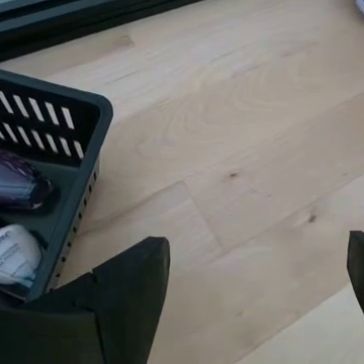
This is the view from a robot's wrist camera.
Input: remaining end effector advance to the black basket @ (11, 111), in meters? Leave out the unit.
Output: 0.050
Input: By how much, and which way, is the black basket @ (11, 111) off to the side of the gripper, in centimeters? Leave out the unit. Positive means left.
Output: +10.5
